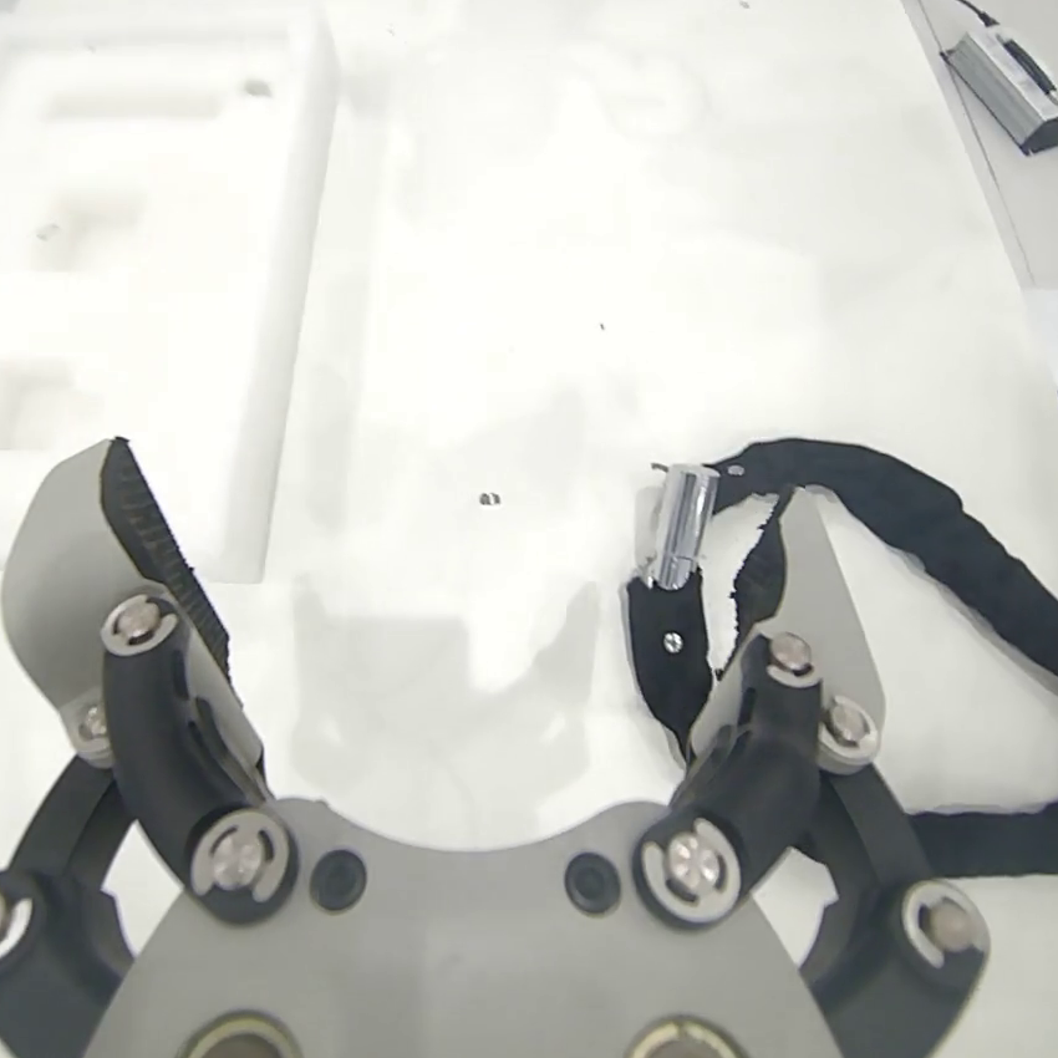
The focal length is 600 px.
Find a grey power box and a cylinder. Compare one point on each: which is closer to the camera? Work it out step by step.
Grey power box: at (1016, 93), depth ≈ 108.2 cm
Cylinder: at (681, 520), depth ≈ 23.8 cm
Compare the depths: 23.8 < 108.2
Closer to the camera: cylinder
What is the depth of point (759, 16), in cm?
36.9
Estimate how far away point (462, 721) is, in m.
0.241
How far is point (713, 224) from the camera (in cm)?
31.8
